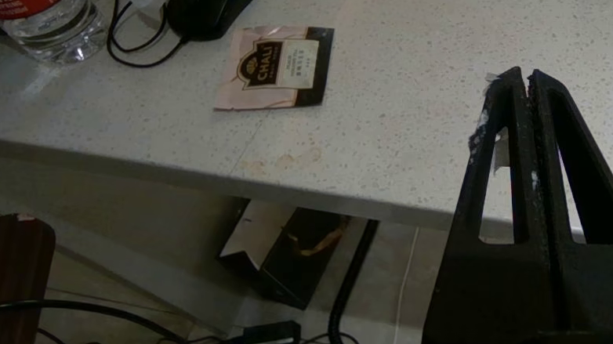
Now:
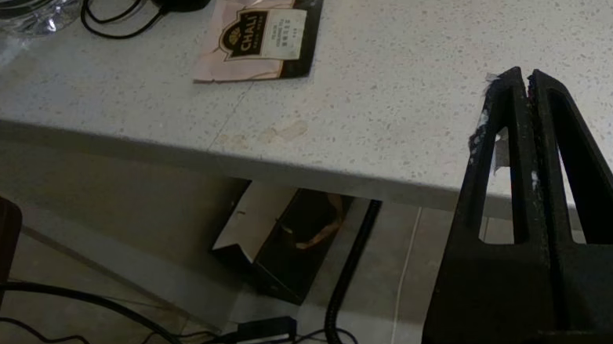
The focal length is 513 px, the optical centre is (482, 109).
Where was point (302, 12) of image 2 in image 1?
[315, 43]
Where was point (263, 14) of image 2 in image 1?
[278, 45]
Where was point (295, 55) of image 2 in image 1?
[308, 84]
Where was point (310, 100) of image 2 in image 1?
[323, 128]
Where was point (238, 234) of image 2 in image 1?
[245, 241]
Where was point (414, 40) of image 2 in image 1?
[419, 70]
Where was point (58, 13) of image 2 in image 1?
[86, 43]
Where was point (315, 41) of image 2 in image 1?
[327, 70]
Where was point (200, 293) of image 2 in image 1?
[207, 298]
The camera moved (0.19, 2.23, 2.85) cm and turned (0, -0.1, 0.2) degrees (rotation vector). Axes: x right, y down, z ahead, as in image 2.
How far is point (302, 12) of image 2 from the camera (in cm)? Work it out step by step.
In image 1: (315, 43)
Lens distortion: small
Without the rotation = (315, 43) rotated by (0, 0.1, -0.2) degrees = (316, 44)
Disparity in y = 44 - 12 = 32 px
Pixels from centre = 44 - 109 = -65 px
Depth = (focal length × move down - pixels from centre × move ahead) / disparity = (513 × 2.23 - (-65) × 2.85) / 32 = (1143.99 - (-185.25)) / 32 = 1329.24 / 32 = 41.5 cm
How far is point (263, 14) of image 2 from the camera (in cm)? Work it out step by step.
In image 1: (278, 45)
Lens distortion: small
Without the rotation = (278, 45) rotated by (0, 0.1, -0.2) degrees = (279, 46)
Disparity in y = 46 - 14 = 32 px
Pixels from centre = 46 - 109 = -63 px
Depth = (focal length × move down - pixels from centre × move ahead) / disparity = (513 × 2.23 - (-63) × 2.85) / 32 = (1143.99 - (-179.55)) / 32 = 1323.54 / 32 = 41.4 cm
